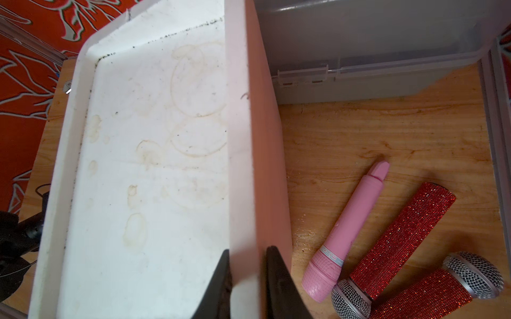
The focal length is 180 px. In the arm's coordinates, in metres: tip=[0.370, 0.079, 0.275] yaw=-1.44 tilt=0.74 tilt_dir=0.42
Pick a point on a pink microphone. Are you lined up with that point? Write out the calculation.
Pink microphone: at (322, 274)
Spot straight below the gripper: (252, 257)
Gap right in the picture: about 0.053 m
Gap up in the picture: about -0.071 m
Picture right, in the arm's axes = (cos(yaw), sin(yaw)) = (cos(-1.44), sin(-1.44)) = (0.130, -0.991)
Picture up, in the arm's axes = (-sin(yaw), cos(yaw)) = (0.991, 0.130)
Move = gap right * picture right + gap up * picture up = 0.053 * (0.130, -0.991) + (-0.071) * (0.991, 0.130) = (-0.063, -0.062) m
New position = tip + move = (0.370, 0.079) + (-0.063, -0.062) = (0.307, 0.017) m
Distance to move = sqrt((-0.063)^2 + (-0.062)^2) = 0.088 m
Lined up (within 0.02 m)? 0.088 >= 0.02, so no
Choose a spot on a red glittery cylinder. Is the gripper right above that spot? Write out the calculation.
Red glittery cylinder: at (432, 201)
Spot straight below the gripper: (252, 257)
Gap right in the picture: about 0.210 m
Gap up in the picture: about 0.032 m
Picture right, in the arm's axes = (cos(yaw), sin(yaw)) = (cos(-1.44), sin(-1.44)) = (0.130, -0.991)
Picture up, in the arm's axes = (-sin(yaw), cos(yaw)) = (0.991, 0.130)
Move = gap right * picture right + gap up * picture up = 0.210 * (0.130, -0.991) + 0.032 * (0.991, 0.130) = (0.059, -0.204) m
New position = tip + move = (0.370, 0.079) + (0.059, -0.204) = (0.429, -0.125) m
Distance to move = sqrt(0.059^2 + (-0.204)^2) = 0.212 m
Lined up (within 0.02 m)? 0.212 >= 0.02, so no
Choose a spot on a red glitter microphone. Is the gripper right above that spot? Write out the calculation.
Red glitter microphone: at (455, 287)
Spot straight below the gripper: (252, 257)
Gap right in the picture: about 0.218 m
Gap up in the picture: about -0.071 m
Picture right, in the arm's axes = (cos(yaw), sin(yaw)) = (cos(-1.44), sin(-1.44)) = (0.130, -0.991)
Picture up, in the arm's axes = (-sin(yaw), cos(yaw)) = (0.991, 0.130)
Move = gap right * picture right + gap up * picture up = 0.218 * (0.130, -0.991) + (-0.071) * (0.991, 0.130) = (-0.042, -0.225) m
New position = tip + move = (0.370, 0.079) + (-0.042, -0.225) = (0.328, -0.146) m
Distance to move = sqrt((-0.042)^2 + (-0.225)^2) = 0.229 m
Lined up (within 0.02 m)? 0.229 >= 0.02, so no
